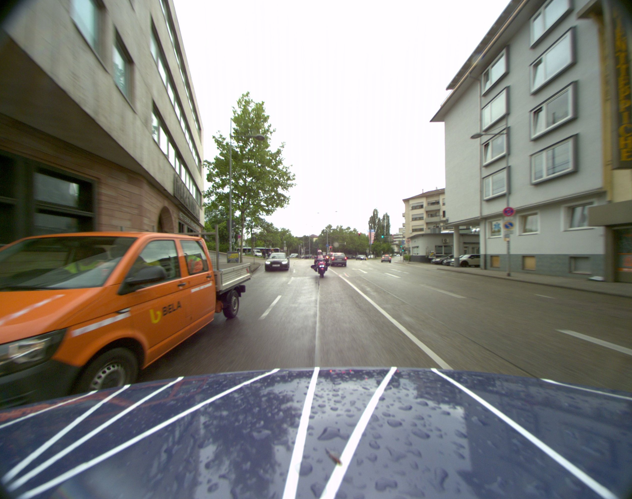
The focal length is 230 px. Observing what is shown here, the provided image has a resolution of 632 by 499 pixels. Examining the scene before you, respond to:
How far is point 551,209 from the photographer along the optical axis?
42.6 ft

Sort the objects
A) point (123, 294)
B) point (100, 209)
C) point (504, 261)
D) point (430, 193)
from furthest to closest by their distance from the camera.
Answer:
point (430, 193), point (504, 261), point (100, 209), point (123, 294)

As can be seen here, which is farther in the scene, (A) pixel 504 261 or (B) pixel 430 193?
(B) pixel 430 193

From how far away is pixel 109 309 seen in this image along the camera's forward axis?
89.1 inches

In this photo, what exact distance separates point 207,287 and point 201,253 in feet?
2.11

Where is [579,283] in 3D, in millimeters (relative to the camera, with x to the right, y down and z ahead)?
(12307, 1579, 10498)

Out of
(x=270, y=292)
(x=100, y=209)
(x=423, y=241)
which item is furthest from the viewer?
(x=423, y=241)

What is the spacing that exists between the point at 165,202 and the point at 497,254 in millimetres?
22302

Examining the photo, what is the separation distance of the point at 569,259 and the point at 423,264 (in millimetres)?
15423

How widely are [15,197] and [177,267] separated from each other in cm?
521

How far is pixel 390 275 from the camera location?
14526mm

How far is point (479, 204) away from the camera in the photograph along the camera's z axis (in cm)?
1862

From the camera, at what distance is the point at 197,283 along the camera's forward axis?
391 centimetres

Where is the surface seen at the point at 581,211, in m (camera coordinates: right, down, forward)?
(13.90, -1.96, 11.81)

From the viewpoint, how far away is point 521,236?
1495 centimetres

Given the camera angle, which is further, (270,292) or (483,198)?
(483,198)

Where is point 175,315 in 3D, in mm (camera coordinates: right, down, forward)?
(-1973, 928, 3194)

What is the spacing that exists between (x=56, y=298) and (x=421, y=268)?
22.7 metres

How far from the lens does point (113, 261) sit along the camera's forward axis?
11.3 ft

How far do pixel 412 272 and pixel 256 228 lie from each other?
33.3 m

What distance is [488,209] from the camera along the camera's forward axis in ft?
57.7

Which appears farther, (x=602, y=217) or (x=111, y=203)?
(x=602, y=217)

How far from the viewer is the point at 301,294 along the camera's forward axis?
29.7ft
